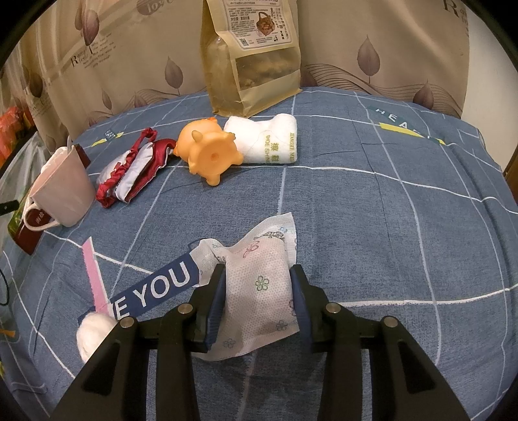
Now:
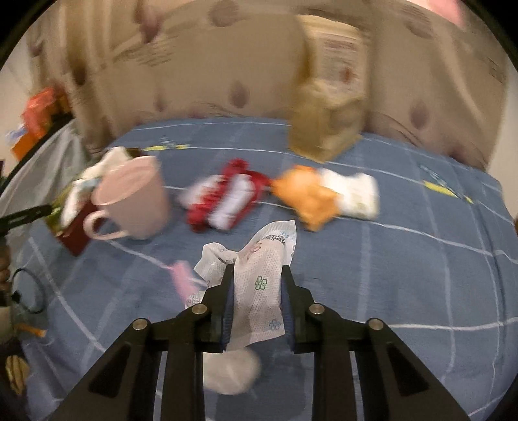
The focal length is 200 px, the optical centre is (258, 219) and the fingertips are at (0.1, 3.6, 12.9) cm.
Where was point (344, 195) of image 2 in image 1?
[254, 139]
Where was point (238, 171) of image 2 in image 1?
[147, 141]
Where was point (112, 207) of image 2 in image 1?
[37, 197]
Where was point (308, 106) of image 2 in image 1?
[217, 62]
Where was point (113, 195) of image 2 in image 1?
[38, 186]
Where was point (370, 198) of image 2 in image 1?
[286, 136]
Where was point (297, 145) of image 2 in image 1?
[218, 106]
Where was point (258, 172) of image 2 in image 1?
[169, 138]
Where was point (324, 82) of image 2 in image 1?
[233, 34]
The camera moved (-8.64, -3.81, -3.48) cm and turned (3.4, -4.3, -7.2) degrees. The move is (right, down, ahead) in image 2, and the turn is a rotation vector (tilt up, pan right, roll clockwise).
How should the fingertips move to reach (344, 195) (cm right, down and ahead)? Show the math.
Same point in image 1: (254, 139)
Lens distortion: too large to triangulate
Depth by eye: about 22.1 cm
Right of the camera: about 10.3 cm
Down from the camera: about -2.9 cm
Offset = (right, down, depth) - fingertips = (10.3, -2.9, 22.1) - (0.1, 3.6, 12.9) = (10.2, -6.5, 9.2) cm
Between the fingers? no
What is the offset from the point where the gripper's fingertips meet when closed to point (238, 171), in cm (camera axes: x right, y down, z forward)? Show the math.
Same point in image 1: (147, 141)
Lens distortion: too large to triangulate
Depth by eye: about 26.0 cm
Right of the camera: about -2.7 cm
Down from the camera: about -6.4 cm
Offset = (right, down, depth) - fingertips = (-2.7, -6.4, 26.0) - (0.1, 3.6, 12.9) = (-2.8, -10.0, 13.1) cm
Between the fingers? no
